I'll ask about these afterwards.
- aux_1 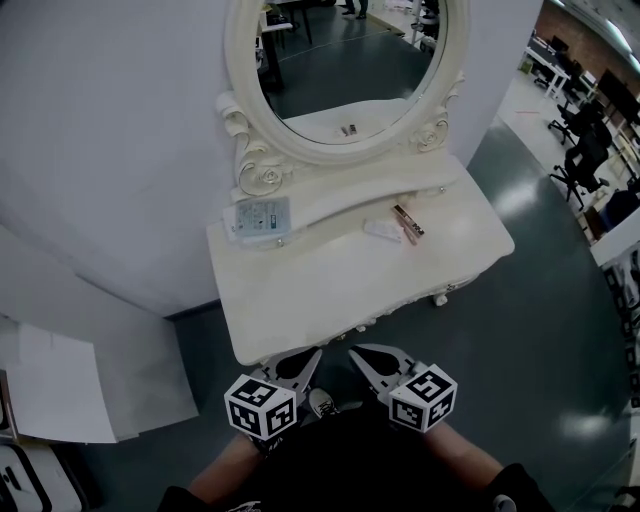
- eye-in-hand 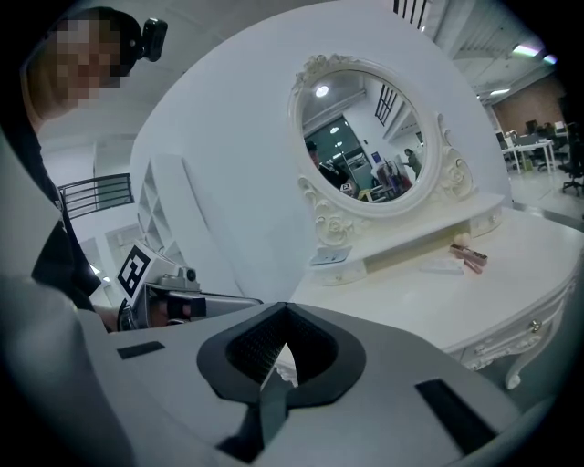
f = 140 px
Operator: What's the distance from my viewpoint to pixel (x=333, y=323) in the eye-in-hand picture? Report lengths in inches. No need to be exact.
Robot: around 3in
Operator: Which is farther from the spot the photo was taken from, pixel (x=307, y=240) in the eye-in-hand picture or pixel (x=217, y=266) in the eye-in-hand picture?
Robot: pixel (x=217, y=266) in the eye-in-hand picture
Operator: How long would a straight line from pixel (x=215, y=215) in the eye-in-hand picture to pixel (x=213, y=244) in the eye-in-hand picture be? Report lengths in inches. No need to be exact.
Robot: around 8in
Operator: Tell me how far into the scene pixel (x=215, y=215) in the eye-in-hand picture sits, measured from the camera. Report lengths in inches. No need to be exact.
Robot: around 33in
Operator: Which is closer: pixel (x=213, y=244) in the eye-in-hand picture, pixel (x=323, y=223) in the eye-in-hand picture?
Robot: pixel (x=323, y=223) in the eye-in-hand picture
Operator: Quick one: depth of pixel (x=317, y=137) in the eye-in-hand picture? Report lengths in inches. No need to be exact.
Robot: around 20in
